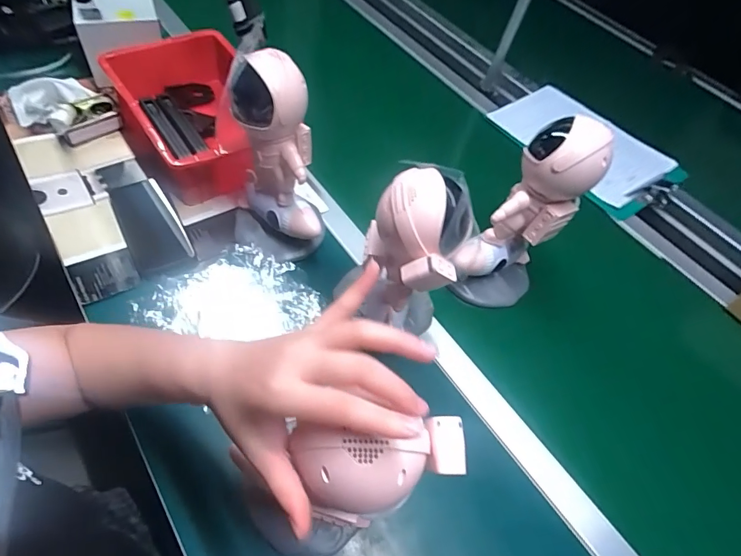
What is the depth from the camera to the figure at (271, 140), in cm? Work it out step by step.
Edges: (263, 48), (288, 259)
Actual span parallel to the image plane ≈ 26.3 cm
Span in pixels = √((288 − 263)² + (259 − 48)²) = 212 px
Focal length ≈ 420 px
Depth = focal length × actual span ÷ span in pixels = 420 × 26.3 ÷ 212 = 52.1 cm
